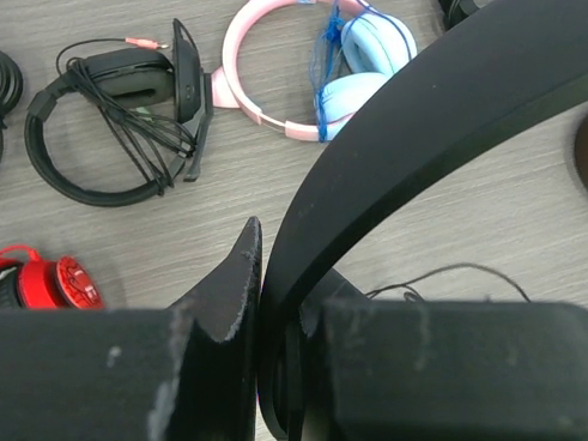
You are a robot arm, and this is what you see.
Prompt: To slide the padded earcup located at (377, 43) toward the black headset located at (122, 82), which way should I push it, left or right, from the camera's view?
Response: left

Prompt: To move the black headset toward the middle of the image, do I slide it left or right?
Response: right

